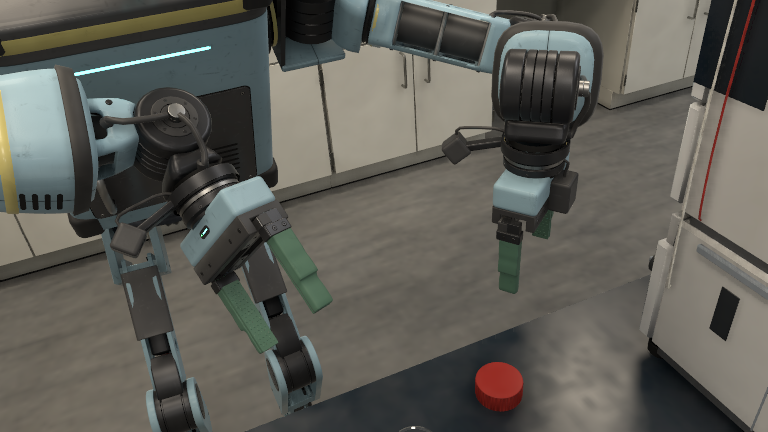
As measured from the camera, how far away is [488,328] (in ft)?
6.197

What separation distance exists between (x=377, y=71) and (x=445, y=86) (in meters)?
0.314

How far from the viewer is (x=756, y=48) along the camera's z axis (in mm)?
488

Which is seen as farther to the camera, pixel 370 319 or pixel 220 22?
pixel 370 319

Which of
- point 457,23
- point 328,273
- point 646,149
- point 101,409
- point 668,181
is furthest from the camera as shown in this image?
point 646,149

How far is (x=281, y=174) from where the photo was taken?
241.1cm

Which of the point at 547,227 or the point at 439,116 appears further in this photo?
the point at 439,116

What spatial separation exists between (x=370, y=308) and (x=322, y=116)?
0.784 meters

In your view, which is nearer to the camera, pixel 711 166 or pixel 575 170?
pixel 711 166

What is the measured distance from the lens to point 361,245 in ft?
7.474

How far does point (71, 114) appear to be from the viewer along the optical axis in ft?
1.658

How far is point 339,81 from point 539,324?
5.578ft

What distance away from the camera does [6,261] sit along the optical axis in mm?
2147

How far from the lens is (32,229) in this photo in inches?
83.79

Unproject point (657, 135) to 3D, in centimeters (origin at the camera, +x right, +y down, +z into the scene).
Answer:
(122.5, -36.1, 280.6)

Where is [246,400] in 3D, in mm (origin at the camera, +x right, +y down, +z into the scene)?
(-379, 508, 1725)

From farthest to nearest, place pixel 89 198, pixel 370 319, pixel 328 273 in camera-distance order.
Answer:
pixel 328 273 → pixel 370 319 → pixel 89 198

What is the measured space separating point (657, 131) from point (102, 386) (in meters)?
2.456

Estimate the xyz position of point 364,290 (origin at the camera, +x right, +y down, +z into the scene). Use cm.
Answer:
(-6.4, 24.6, 207.2)

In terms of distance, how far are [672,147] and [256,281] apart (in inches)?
85.27

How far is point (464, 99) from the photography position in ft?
8.477

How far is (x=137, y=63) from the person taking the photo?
0.763 meters

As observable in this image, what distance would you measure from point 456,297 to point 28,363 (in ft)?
4.360
